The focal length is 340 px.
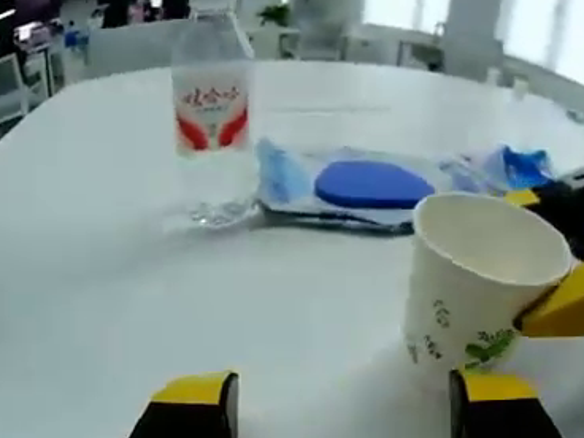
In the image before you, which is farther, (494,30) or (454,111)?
(494,30)

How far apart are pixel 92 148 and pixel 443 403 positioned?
0.460 metres

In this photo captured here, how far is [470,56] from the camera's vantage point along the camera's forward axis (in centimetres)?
130.6

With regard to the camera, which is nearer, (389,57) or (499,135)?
(499,135)

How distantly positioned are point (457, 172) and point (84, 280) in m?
0.352

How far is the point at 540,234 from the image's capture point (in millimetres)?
125

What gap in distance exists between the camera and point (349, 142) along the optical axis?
1.355 ft

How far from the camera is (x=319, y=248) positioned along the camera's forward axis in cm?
23.7

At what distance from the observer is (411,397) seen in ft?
0.463

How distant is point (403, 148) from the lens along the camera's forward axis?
410mm

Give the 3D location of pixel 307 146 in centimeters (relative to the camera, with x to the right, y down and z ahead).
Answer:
(1.7, -8.5, 39.3)

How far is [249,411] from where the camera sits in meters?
0.136

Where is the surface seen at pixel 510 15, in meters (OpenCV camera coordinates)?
(1.703, -1.715, 1.950)

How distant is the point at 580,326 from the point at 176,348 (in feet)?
0.609

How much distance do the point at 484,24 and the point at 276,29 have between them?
1.930 meters

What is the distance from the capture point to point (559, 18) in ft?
5.053

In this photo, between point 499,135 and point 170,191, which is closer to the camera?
point 170,191
